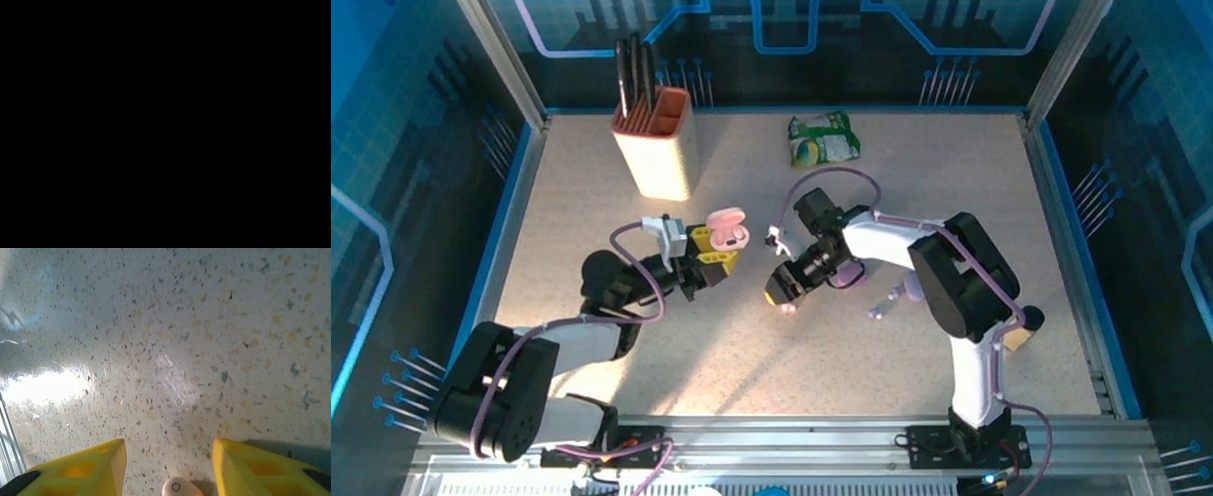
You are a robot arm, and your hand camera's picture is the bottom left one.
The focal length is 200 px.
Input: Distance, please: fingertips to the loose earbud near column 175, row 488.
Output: 0.021 m in a straight line.
